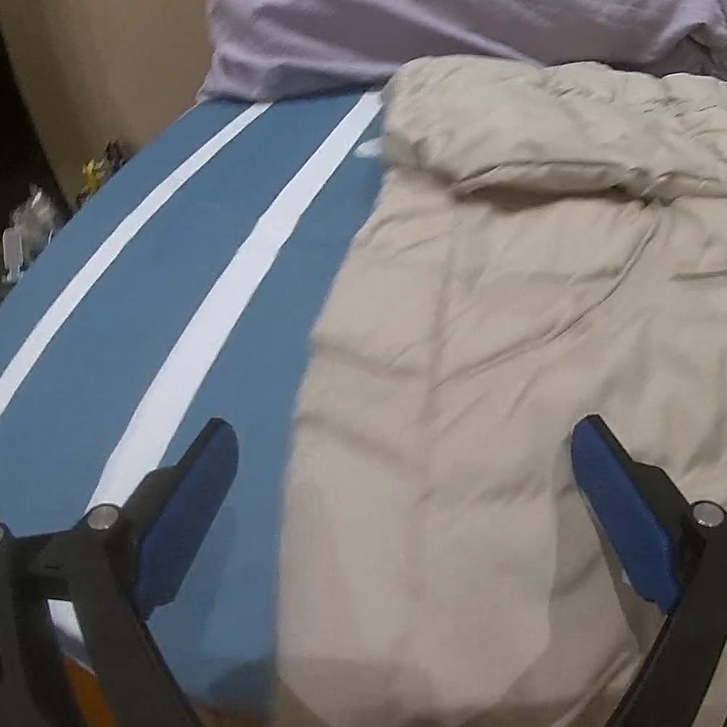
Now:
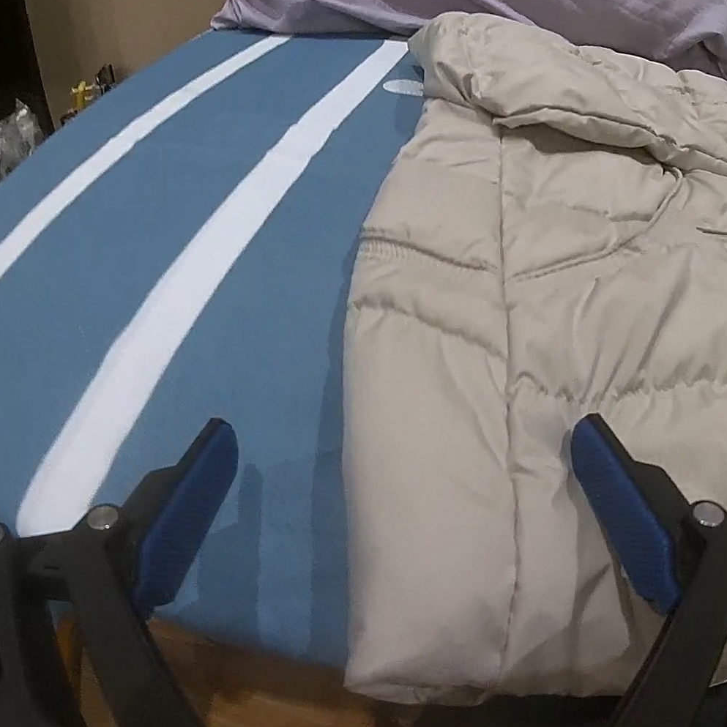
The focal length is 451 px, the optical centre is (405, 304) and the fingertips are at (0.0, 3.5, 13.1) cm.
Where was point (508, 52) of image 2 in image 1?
[462, 104]
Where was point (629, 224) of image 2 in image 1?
[592, 287]
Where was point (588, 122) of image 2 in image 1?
[547, 173]
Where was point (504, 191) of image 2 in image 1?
[452, 274]
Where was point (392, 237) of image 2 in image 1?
[332, 346]
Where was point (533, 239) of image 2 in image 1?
[472, 332]
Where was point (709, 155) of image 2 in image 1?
[692, 178]
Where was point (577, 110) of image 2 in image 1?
[534, 162]
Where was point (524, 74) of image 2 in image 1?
[476, 130]
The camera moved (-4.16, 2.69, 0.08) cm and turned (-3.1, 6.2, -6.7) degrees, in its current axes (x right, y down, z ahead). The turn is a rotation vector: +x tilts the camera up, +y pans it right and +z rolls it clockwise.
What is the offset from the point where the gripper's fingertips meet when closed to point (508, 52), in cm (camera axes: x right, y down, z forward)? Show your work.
Same point in image 1: (462, 104)
Lens distortion: too large to triangulate
Estimated depth ≈ 24.6 cm
Right of the camera ≈ 6.4 cm
Down from the camera ≈ -15.8 cm
From the fingertips = (right, down, depth) - fingertips = (6.4, -15.8, 24.6) - (0.0, 3.5, 13.1) = (6.4, -19.3, 11.5) cm
Between the fingers? no
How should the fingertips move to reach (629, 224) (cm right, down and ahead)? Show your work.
Same point in image 1: (592, 287)
Lens distortion: too large to triangulate
Estimated depth ≈ 17.2 cm
Right of the camera ≈ 9.5 cm
Down from the camera ≈ -3.4 cm
From the fingertips = (right, down, depth) - fingertips = (9.5, -3.4, 17.2) - (0.0, 3.5, 13.1) = (9.5, -6.9, 4.1) cm
Between the fingers? no
